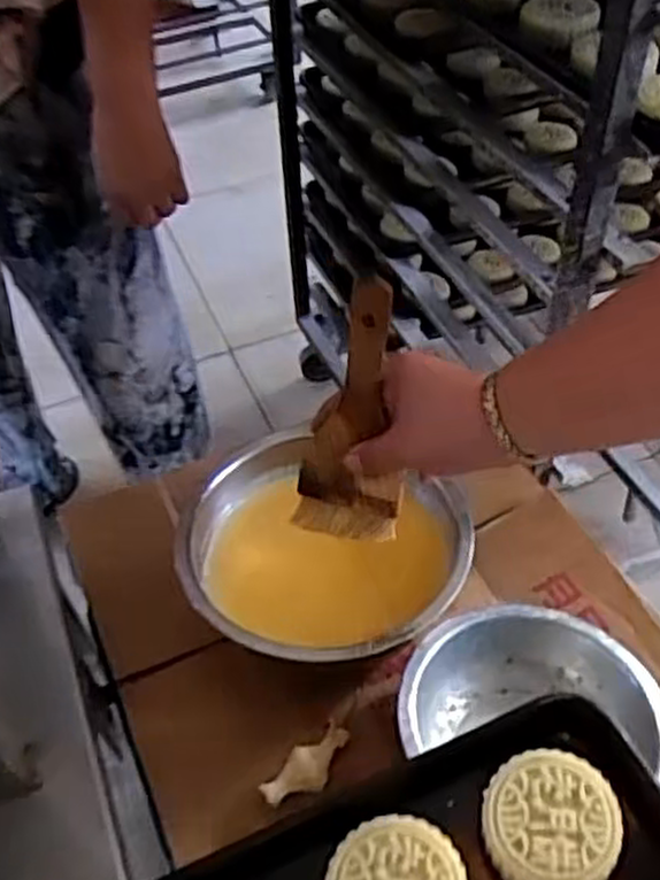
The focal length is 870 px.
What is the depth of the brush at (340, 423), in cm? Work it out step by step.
Opposite edges: (382, 278), (340, 536)
Physical size across the view ≈ 17.2 cm
Size in the image = √((382 − 340)² + (536 − 278)²) = 261 px
Depth = focal length × physical size / size in the image = 870 × 17.2 / 261 = 57.3 cm
